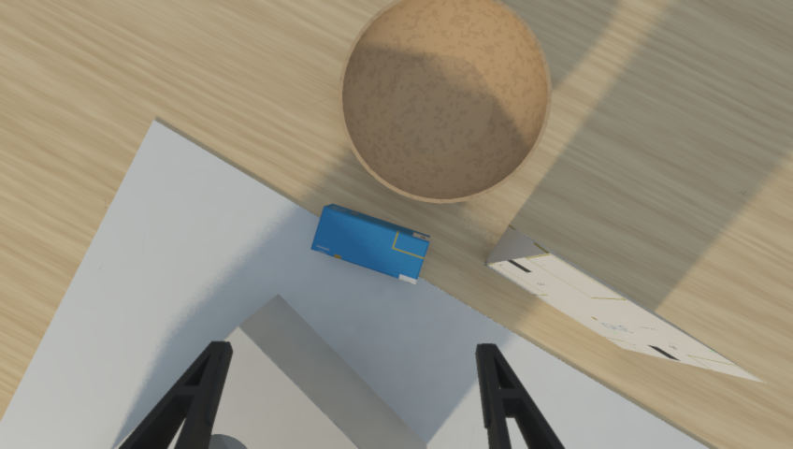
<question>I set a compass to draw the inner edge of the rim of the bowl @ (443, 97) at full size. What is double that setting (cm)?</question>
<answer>8.5</answer>
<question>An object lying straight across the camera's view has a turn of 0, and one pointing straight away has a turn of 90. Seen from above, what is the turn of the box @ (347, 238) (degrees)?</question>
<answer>18</answer>
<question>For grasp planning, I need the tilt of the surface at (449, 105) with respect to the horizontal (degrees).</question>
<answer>0</answer>
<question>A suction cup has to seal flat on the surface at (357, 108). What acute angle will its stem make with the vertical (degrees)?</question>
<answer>59</answer>
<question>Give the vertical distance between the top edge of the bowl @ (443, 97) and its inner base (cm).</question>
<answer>2.9</answer>
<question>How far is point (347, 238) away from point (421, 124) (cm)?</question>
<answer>6.5</answer>
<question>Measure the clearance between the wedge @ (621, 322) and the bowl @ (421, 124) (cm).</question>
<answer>2.1</answer>
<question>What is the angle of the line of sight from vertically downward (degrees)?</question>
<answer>7</answer>
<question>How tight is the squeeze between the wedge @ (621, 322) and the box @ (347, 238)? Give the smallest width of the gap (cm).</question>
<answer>3.0</answer>
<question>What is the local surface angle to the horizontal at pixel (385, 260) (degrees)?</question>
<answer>0</answer>
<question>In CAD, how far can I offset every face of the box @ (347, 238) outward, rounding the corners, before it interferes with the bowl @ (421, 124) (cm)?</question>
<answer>1.8</answer>
